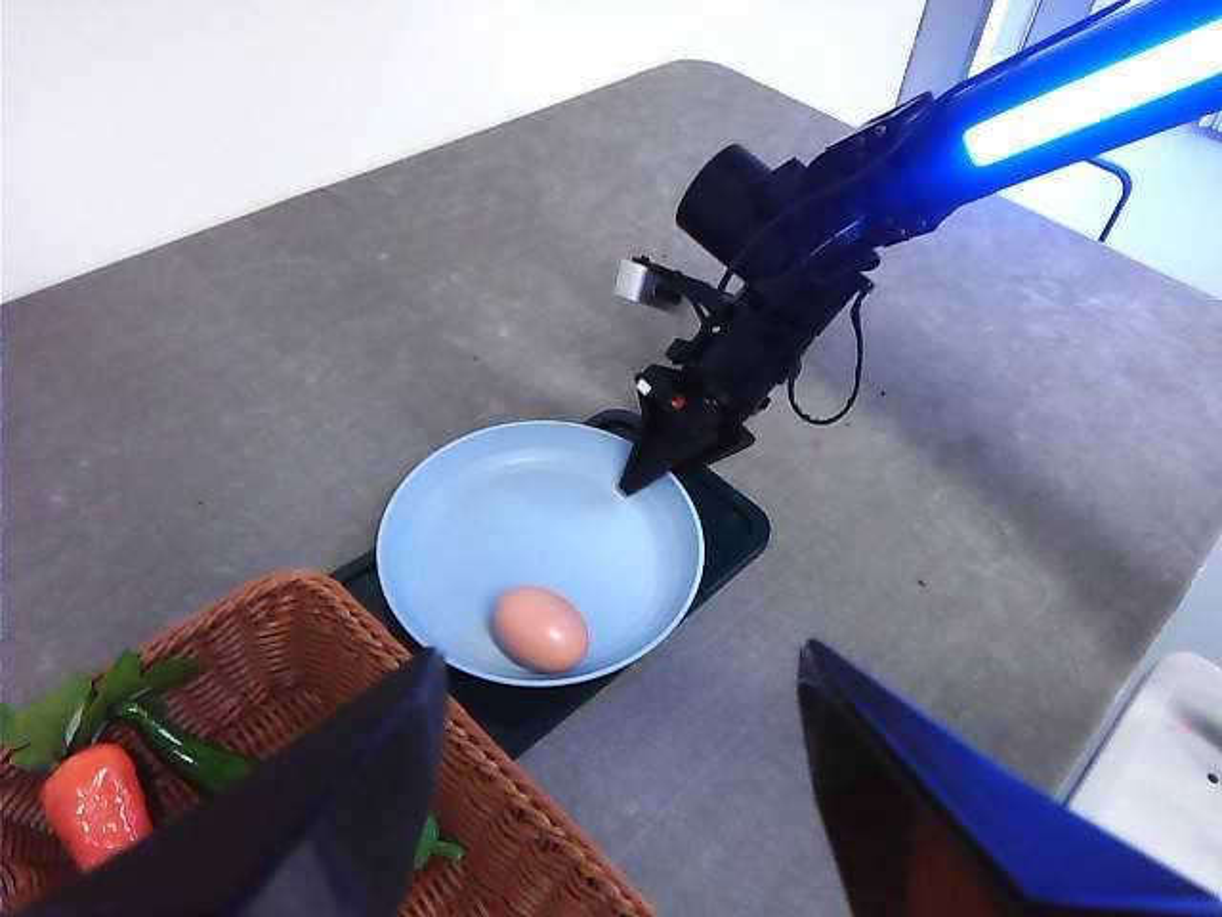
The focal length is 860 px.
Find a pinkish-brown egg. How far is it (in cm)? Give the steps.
Position in the image: (539, 627)
Opposite edges: (496, 598), (582, 660)
Span in pixels = √((582 − 496)² + (660 − 598)²) = 106 px
Actual span ≈ 6.2 cm
Depth = focal length × actual span ÷ span in pixels = 860 × 6.2 ÷ 106 = 50.3 cm
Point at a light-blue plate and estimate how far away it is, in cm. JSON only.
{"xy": [518, 518], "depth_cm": 58.9}
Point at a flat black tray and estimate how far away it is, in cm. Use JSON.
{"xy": [736, 526], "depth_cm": 60.3}
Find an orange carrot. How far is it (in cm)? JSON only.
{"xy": [96, 805], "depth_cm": 37.8}
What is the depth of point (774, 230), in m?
0.48
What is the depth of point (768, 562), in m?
0.59
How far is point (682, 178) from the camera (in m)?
0.94
